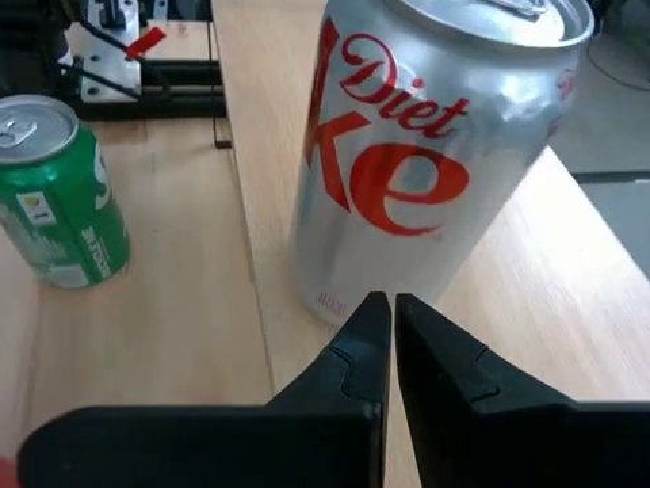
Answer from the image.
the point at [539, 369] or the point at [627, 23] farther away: The point at [627, 23].
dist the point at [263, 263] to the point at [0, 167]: 15.4 cm.
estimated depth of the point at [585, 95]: 230.9 cm.
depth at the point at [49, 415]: 27.7 cm.
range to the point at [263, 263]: 18.9 cm.
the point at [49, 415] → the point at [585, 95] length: 275.2 cm.
